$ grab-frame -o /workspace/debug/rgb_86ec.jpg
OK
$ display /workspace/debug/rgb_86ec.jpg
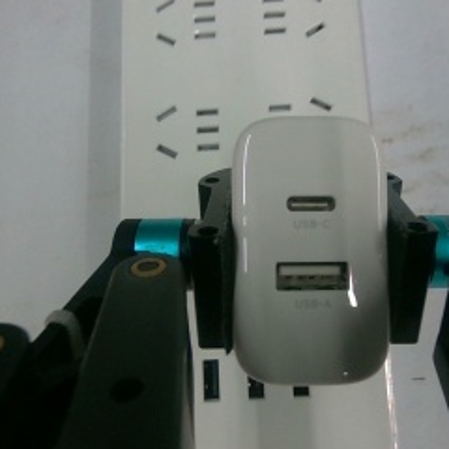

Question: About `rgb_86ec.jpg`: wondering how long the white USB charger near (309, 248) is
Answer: 2.4in

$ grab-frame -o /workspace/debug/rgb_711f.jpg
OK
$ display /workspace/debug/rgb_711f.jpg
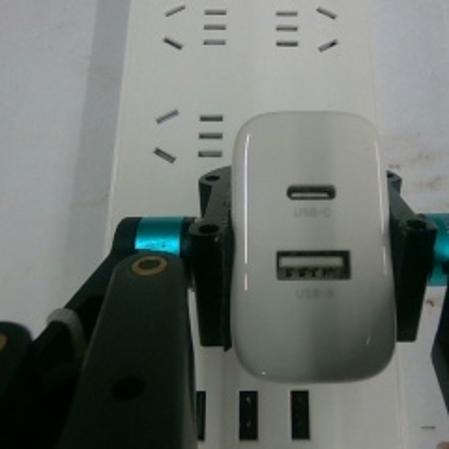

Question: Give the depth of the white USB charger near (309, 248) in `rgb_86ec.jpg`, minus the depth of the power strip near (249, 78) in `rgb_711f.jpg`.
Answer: -1.8in

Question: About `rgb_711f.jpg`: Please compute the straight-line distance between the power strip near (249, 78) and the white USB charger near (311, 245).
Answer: 2.9in

